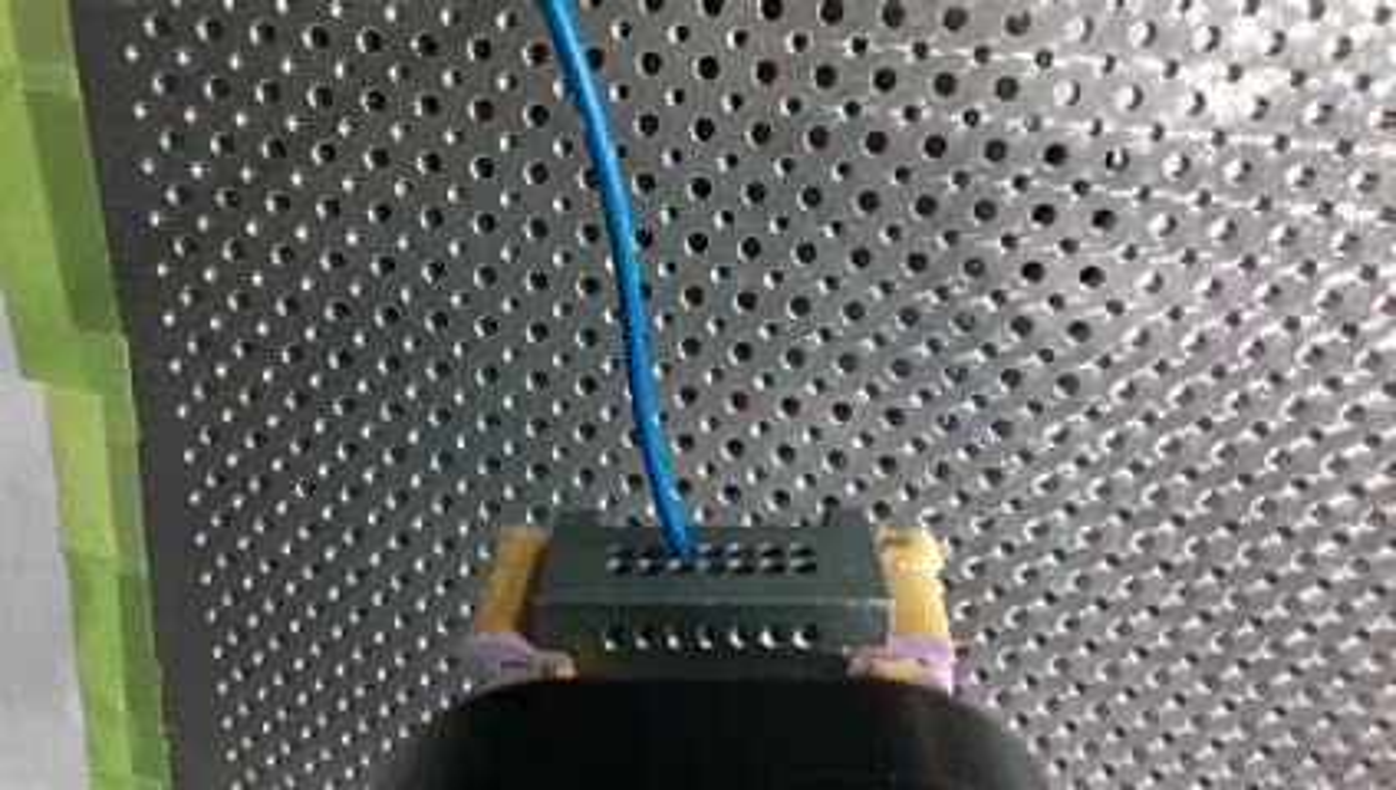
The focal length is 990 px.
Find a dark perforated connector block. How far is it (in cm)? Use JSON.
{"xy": [772, 600], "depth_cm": 11.3}
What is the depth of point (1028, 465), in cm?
37.9
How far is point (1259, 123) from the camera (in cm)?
32.5
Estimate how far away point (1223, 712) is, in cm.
40.8
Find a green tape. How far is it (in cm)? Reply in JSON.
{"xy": [54, 264], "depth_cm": 39.9}
